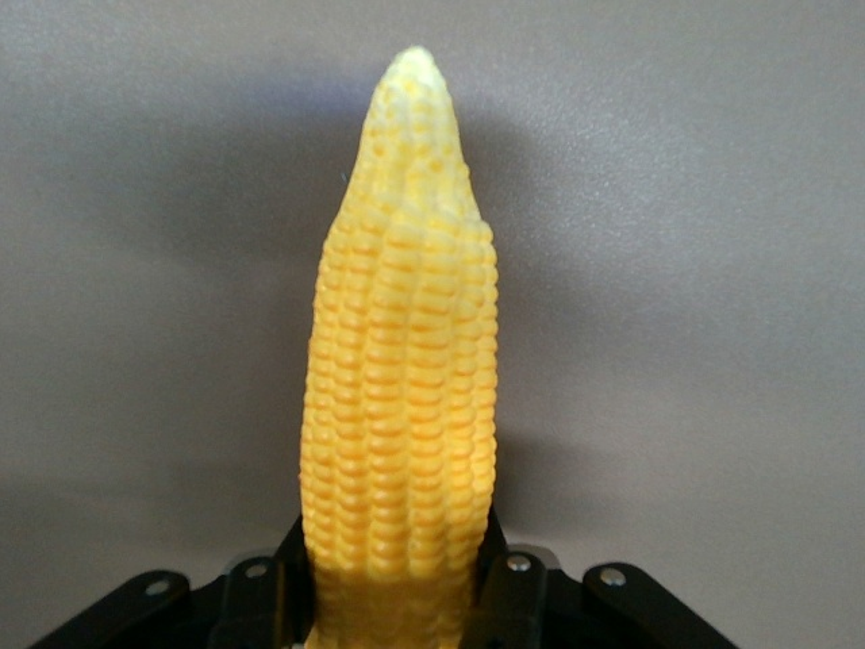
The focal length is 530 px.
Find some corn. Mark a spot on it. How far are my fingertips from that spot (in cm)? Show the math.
Where the fingertips would meet: at (401, 517), depth ≈ 16.4 cm
Corn: at (398, 442), depth ≈ 11.1 cm
Ahead = object depth - fingertip depth = 11.1 - 16.4 = -5.3 cm
Right of the fingertips ≈ 0.3 cm
Down from the fingertips ≈ -3.5 cm
Total distance = √(ahead² + right² + down²) = √((-5.3)² + 0.3² + (-3.5)²) = 6.4 cm
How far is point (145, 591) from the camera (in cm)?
10.5
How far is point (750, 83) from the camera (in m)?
0.126
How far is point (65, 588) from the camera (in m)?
0.176
